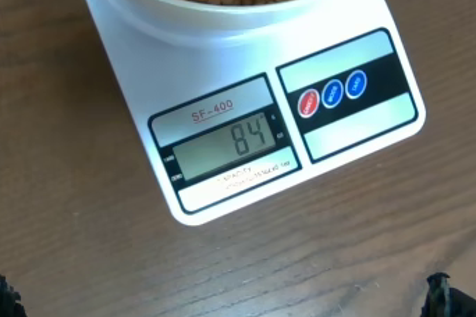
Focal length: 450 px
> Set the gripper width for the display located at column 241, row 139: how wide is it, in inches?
Approximately 0.8 in.
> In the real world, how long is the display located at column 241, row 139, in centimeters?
close to 5.1 cm
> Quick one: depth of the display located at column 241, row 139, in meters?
The camera is 0.244 m from the display located at column 241, row 139.
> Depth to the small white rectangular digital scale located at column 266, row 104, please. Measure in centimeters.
Approximately 24.5 cm.
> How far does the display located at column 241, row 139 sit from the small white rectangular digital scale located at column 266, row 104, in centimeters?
~2.3 cm
